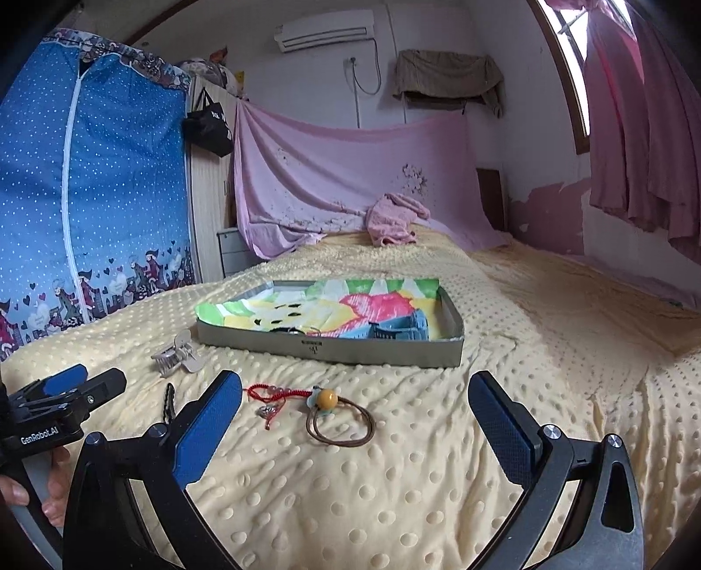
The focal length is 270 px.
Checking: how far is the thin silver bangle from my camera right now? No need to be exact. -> There isn't a thin silver bangle in this view.
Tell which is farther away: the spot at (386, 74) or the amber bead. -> Between the spot at (386, 74) and the amber bead, the more distant from the lens is the spot at (386, 74).
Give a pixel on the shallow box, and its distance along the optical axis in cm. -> (332, 348), 28 centimeters
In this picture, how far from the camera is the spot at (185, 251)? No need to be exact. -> Relative to the camera, the spot at (185, 251) sits at a depth of 114 centimeters.
